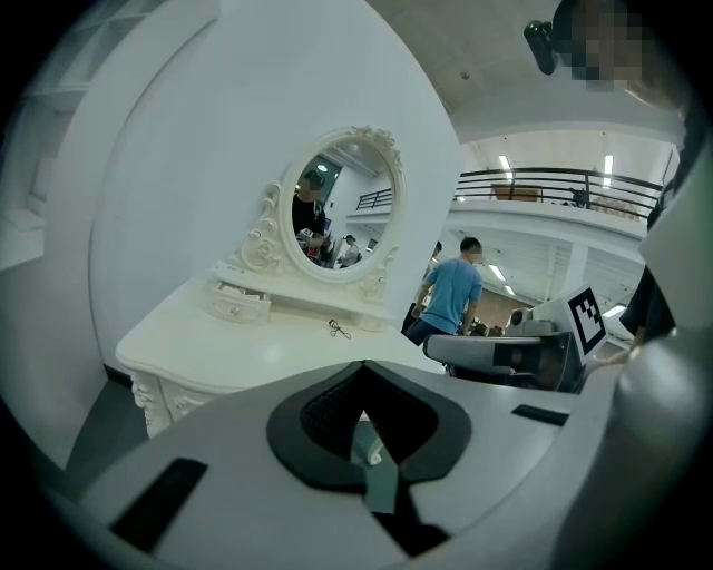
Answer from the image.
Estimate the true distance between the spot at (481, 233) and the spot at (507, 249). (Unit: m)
approx 0.934 m

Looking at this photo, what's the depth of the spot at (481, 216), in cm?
Depth: 231.0 cm.

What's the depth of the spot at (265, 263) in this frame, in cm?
Roughly 57.5 cm from the viewpoint.

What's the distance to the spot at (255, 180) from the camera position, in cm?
It's roughly 49.8 cm from the lens.

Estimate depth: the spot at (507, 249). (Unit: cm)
The camera is 281.9 cm from the spot at (507, 249).

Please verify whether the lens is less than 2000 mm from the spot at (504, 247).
no

